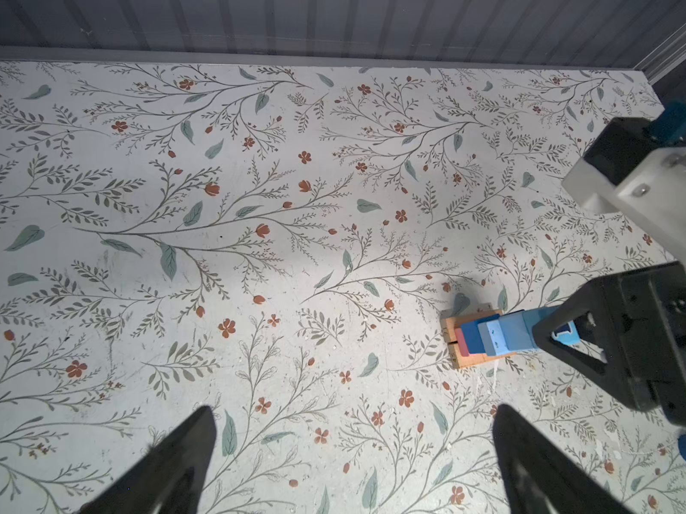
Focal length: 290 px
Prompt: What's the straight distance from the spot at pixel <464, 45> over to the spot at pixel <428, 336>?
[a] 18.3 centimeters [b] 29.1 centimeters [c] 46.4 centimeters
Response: [c] 46.4 centimeters

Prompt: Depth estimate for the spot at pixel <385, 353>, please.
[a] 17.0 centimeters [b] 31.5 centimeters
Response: [b] 31.5 centimeters

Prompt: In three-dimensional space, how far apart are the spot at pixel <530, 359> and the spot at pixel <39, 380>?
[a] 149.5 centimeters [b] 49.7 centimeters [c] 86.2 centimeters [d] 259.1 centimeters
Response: [b] 49.7 centimeters

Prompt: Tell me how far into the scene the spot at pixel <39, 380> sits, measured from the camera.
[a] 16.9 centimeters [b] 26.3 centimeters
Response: [b] 26.3 centimeters

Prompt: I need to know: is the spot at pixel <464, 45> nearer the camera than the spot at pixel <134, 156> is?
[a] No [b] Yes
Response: [a] No

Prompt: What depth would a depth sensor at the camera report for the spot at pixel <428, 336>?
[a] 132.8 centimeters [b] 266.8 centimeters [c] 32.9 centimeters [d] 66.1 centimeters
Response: [c] 32.9 centimeters

